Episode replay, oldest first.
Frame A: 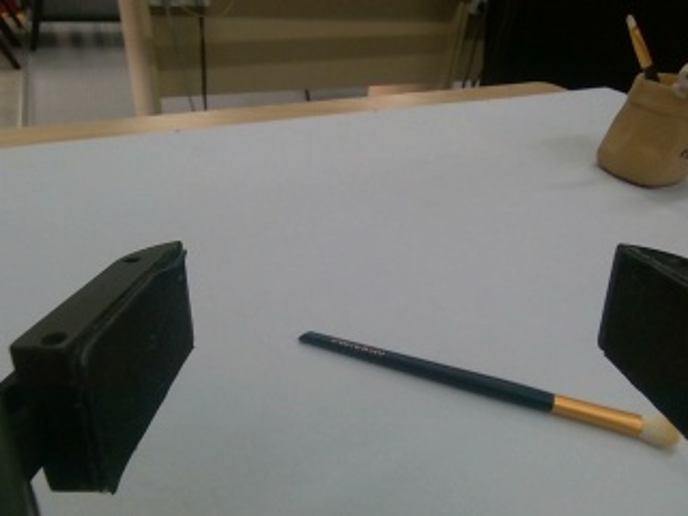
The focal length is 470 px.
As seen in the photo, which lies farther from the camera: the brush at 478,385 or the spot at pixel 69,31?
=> The spot at pixel 69,31 is the farther one.
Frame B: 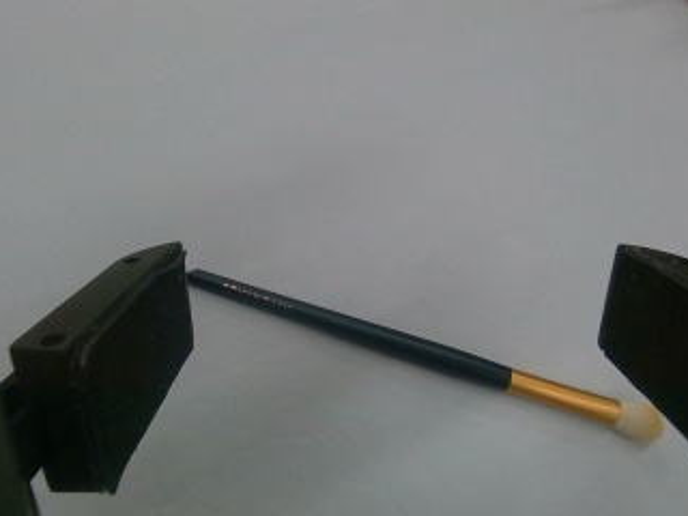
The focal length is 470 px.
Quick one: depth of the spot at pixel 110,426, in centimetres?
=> About 6.8 centimetres from the camera.
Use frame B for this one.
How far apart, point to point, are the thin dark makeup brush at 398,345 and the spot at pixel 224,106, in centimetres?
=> ~12.5 centimetres
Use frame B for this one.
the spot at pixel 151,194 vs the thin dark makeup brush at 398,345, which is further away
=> The spot at pixel 151,194 is the more distant one.
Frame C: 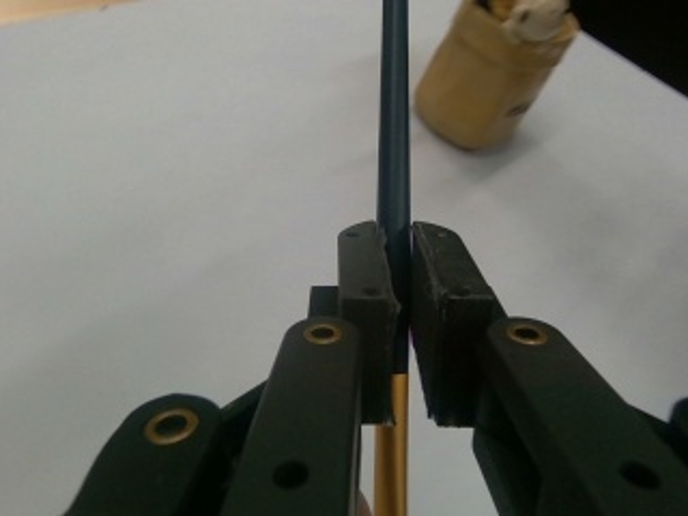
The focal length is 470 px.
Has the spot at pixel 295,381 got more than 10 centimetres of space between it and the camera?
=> no
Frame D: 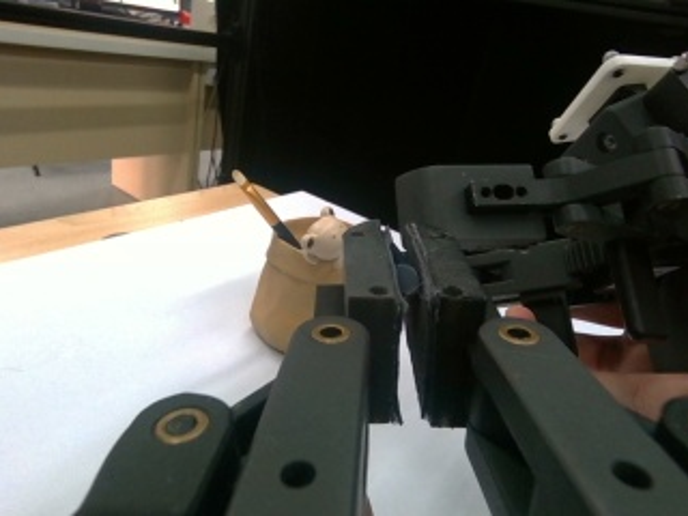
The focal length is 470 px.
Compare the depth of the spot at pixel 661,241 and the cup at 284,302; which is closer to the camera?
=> The spot at pixel 661,241, by the look of it.
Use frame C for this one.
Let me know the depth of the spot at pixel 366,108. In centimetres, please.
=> I'd say 31.1 centimetres.
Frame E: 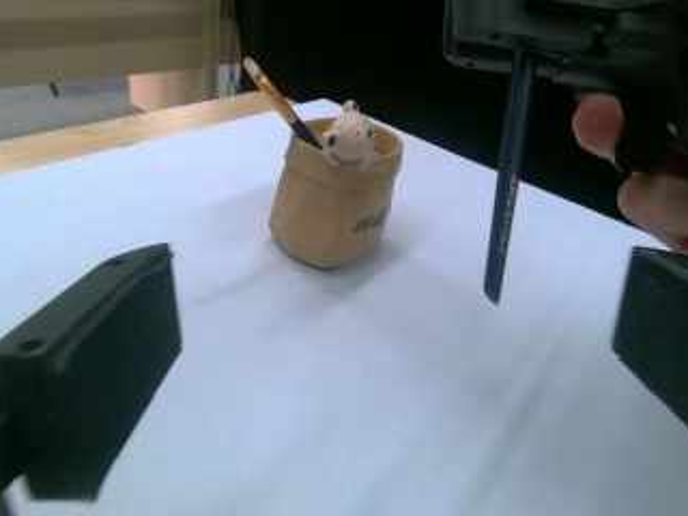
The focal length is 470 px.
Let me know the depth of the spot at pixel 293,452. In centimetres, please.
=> It's roughly 20.2 centimetres from the lens.
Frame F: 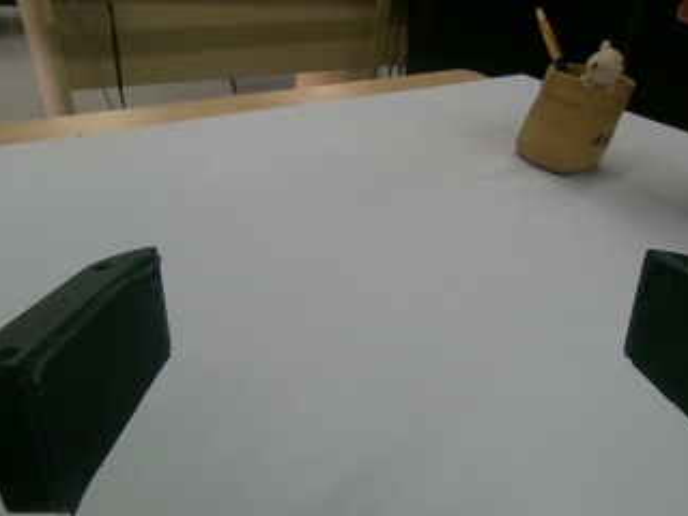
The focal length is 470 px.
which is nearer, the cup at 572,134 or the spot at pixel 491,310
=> It looks like the spot at pixel 491,310 is nearer.
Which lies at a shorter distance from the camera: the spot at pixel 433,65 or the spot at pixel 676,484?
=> Looks like the spot at pixel 676,484.
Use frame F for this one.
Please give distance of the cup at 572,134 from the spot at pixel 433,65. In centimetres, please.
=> That's roughly 129.7 centimetres.
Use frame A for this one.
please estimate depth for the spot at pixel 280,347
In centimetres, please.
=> 20.6 centimetres.
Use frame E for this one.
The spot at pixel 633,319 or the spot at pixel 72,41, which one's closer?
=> The spot at pixel 633,319 is the nearer one.
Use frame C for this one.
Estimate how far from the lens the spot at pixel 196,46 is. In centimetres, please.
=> Roughly 30.8 centimetres from the viewpoint.
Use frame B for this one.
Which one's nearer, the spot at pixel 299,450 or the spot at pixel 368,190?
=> The spot at pixel 299,450, I think.
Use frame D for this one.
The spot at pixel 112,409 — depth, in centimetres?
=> About 25.6 centimetres.
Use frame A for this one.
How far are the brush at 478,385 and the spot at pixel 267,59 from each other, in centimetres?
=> Best guess: 159.4 centimetres.
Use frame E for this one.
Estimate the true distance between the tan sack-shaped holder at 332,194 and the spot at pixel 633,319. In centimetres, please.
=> Estimated: 20.4 centimetres.
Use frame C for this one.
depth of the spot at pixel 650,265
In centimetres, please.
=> It's about 28.6 centimetres away.
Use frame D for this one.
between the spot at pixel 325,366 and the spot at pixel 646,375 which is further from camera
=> The spot at pixel 646,375, I'd say.
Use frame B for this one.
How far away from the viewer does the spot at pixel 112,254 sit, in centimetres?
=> Looks like 15.8 centimetres.
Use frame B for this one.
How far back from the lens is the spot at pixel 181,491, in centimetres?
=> I'd say 12.6 centimetres.
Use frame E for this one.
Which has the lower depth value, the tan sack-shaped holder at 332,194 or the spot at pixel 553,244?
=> That's the tan sack-shaped holder at 332,194.
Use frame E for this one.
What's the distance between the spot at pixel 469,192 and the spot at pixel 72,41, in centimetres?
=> About 146.9 centimetres apart.
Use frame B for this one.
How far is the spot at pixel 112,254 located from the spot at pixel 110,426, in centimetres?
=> 10.4 centimetres
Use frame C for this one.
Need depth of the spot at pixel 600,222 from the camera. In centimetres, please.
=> Approximately 29.9 centimetres.
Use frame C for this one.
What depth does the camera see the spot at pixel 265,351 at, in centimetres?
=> That's 19.7 centimetres.
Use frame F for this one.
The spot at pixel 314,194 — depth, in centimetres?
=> 32.7 centimetres from the camera.
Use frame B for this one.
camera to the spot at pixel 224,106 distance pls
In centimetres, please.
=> Estimated at 19.8 centimetres.
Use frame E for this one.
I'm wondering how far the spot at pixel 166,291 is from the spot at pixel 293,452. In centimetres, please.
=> Roughly 13.6 centimetres in a straight line.
